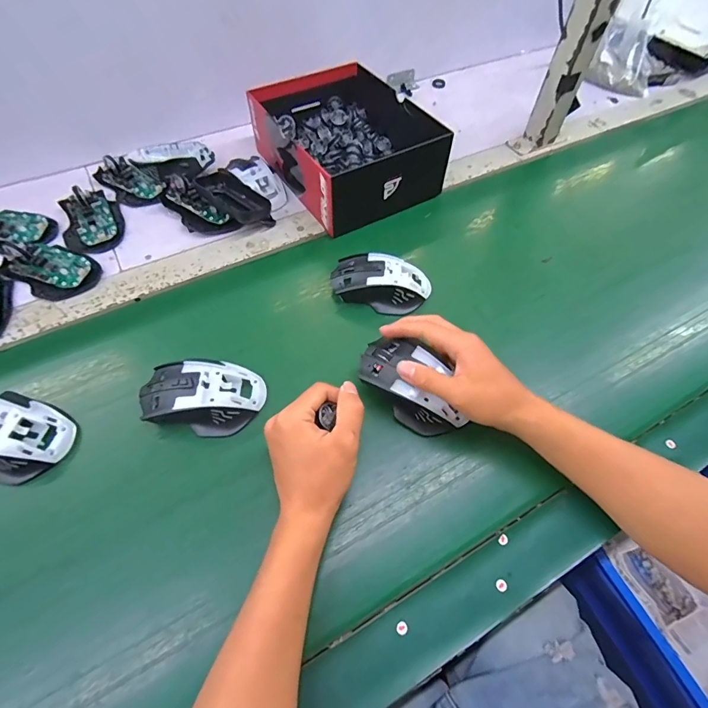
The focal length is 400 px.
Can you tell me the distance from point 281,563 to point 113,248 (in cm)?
45.2

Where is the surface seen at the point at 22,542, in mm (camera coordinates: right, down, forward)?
(-273, 155, 333)

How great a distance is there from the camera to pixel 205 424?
15.04 inches

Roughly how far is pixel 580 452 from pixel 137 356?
1.450ft

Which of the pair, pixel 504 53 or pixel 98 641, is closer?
pixel 98 641

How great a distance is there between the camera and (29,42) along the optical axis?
1.080m

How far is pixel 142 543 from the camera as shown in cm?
34.2

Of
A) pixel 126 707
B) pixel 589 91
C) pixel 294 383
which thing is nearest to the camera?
pixel 126 707

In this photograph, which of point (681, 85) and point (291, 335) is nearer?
point (291, 335)

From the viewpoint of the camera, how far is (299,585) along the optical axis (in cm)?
27.9

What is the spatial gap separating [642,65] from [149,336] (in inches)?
38.54

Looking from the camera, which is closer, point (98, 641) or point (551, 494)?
point (98, 641)

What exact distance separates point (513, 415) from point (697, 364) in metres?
0.326

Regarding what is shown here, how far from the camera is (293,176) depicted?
57.7 centimetres

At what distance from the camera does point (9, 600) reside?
0.310 m

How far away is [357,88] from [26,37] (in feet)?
3.488

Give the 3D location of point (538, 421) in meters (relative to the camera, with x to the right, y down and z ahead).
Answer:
(0.155, 0.057, 0.340)

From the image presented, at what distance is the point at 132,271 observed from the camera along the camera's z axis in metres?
0.495

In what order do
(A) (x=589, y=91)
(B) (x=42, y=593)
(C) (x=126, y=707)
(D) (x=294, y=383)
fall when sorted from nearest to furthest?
(C) (x=126, y=707) < (B) (x=42, y=593) < (D) (x=294, y=383) < (A) (x=589, y=91)

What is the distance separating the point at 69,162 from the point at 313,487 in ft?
3.805

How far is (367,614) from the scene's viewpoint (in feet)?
1.050

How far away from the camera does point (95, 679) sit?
0.290 metres

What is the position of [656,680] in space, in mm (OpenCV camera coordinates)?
(570, 615, 763)
